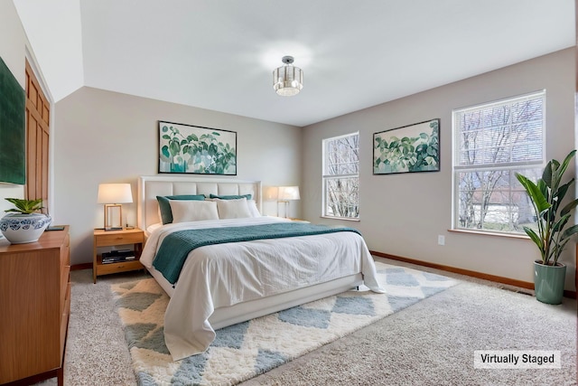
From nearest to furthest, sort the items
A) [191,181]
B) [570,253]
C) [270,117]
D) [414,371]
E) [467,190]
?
[414,371] < [570,253] < [467,190] < [191,181] < [270,117]

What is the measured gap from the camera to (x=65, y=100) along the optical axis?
3.57 meters

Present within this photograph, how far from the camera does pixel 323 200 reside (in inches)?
220

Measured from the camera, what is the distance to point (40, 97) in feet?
9.17

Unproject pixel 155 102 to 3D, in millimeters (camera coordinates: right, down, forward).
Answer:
(-2020, -1369, 4203)

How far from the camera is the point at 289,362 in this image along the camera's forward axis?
1764 mm

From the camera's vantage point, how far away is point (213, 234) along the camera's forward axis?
102 inches

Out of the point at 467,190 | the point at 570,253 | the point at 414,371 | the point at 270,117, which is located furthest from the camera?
the point at 270,117

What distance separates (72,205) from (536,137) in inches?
221

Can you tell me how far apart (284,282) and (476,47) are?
2924 millimetres

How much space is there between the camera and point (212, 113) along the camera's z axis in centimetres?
474

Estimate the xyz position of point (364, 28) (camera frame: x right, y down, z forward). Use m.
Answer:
(0.65, -1.42, 2.40)

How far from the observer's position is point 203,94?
13.1 ft

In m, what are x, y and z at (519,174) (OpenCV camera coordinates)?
(2.57, -0.21, 3.09)

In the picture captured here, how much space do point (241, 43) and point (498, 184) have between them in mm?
3345

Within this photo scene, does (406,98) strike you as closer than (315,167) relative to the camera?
Yes

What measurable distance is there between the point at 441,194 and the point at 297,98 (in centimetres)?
247

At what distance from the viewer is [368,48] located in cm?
273

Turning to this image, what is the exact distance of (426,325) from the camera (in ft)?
7.31

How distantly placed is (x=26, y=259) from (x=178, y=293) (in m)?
0.90

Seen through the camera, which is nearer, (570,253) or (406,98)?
(570,253)

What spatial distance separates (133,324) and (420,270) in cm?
339

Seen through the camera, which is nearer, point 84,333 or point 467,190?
point 84,333
